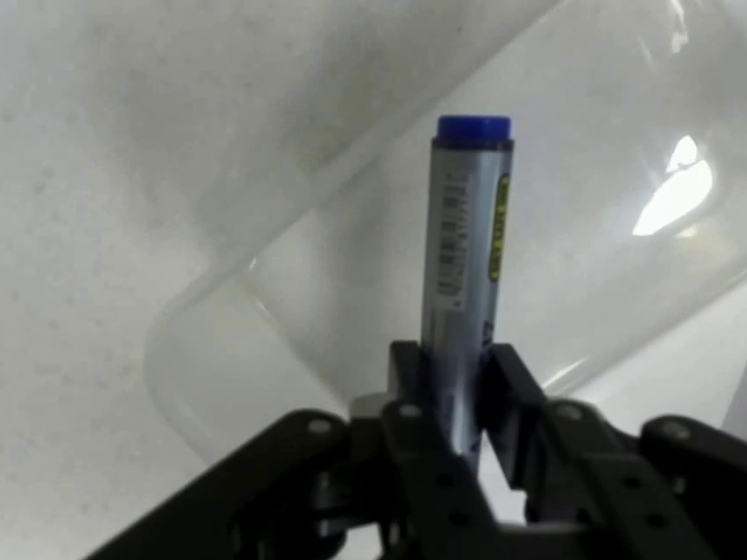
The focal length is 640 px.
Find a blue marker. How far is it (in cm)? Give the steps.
Pixel: (467, 244)
Edge pixels: (424, 284), (497, 292)
Apparent span = sqrt((497 - 424)**2 + (292 - 284)**2) = 73 px
Physical span ~ 1.7 cm
Depth = focal length * physical span / apparent span = 640 * 1.7 / 73 = 14.9 cm
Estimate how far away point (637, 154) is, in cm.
18.8
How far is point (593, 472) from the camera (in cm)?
10.1
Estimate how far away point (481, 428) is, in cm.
16.3
